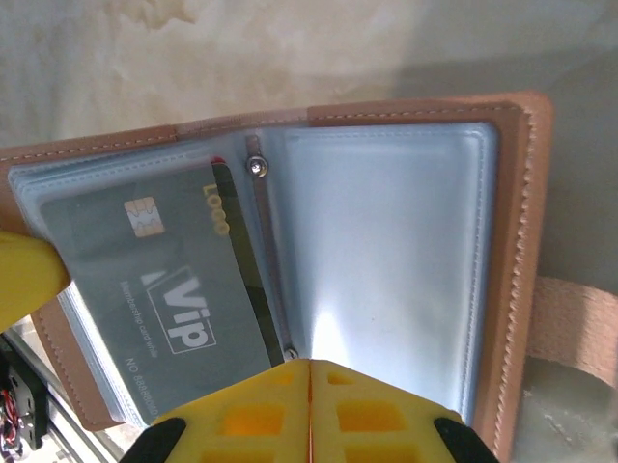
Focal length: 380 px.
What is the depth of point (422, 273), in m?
0.098
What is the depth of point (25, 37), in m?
0.267
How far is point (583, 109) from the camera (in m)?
0.087
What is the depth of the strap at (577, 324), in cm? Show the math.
Real size: about 2.1 cm
Edges: (572, 365), (582, 286)
Size in the image = sqrt((582 - 572)^2 + (365 - 286)^2) = 80 px
Depth = focal length * real size / size in the image = 380 * 2.1 / 80 = 10.0 cm
